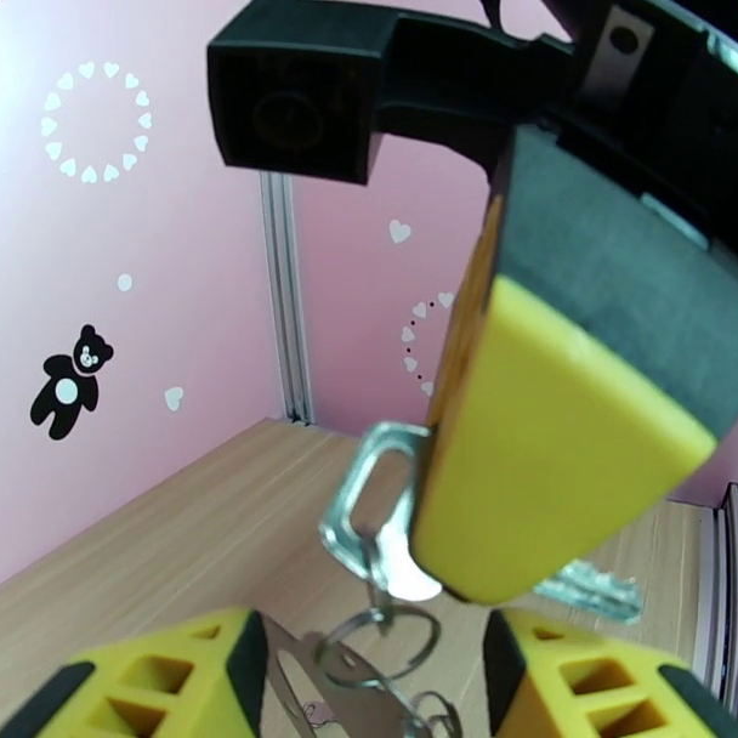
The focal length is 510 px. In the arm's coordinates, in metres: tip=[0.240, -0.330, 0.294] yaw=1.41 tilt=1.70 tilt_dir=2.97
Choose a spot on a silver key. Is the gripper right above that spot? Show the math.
Silver key: pixel (579, 585)
Where the gripper would land: (386, 629)
Offset right in the picture ~ 0.028 m
Offset up in the picture ~ -0.019 m (as if seen from straight overhead; perspective puts the point's pixel above the landing spot)
Picture right, in the arm's axes = (cos(yaw), sin(yaw)) = (cos(1.41), sin(1.41)) = (0.160, 0.987)
Picture up, in the arm's axes = (-sin(yaw), cos(yaw)) = (-0.987, 0.160)
Move = offset right * picture right + offset up * picture up = 0.028 * (0.160, 0.987) + (-0.019) * (-0.987, 0.160) = (0.023, 0.025) m
Target = tip + move = (0.240, -0.330) + (0.023, 0.025) = (0.263, -0.305) m
Length of the move = sqrt(0.023**2 + 0.025**2) = 0.034 m
Lined up (within 0.02 m)? 0.034 >= 0.02, so no
